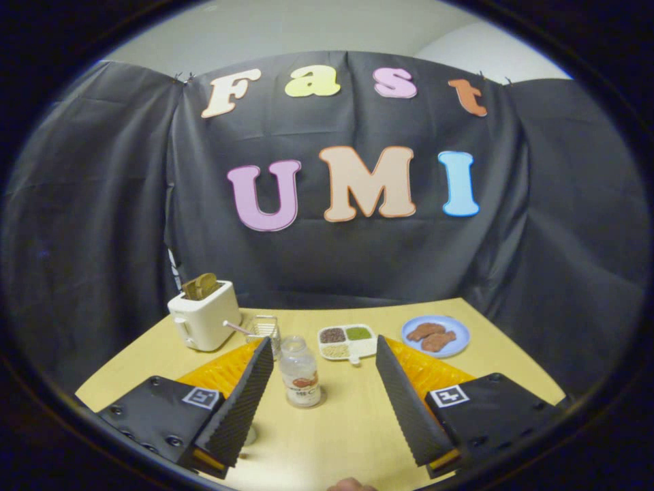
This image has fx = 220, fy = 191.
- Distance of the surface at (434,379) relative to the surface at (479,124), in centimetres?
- I get 112.2 cm.
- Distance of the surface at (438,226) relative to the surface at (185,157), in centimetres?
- I get 114.8 cm.
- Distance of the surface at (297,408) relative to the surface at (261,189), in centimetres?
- I get 81.9 cm.
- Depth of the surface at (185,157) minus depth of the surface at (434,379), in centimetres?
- It's 72.5 cm deeper.
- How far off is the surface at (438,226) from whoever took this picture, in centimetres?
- Around 78.3 cm.
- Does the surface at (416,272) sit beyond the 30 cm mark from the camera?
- Yes
